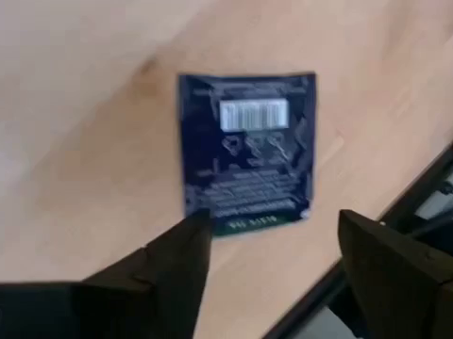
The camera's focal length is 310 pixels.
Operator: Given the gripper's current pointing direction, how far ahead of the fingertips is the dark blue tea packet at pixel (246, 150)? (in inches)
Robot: about 1.5in
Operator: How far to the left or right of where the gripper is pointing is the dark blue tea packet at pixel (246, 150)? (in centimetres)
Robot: left 1.1cm
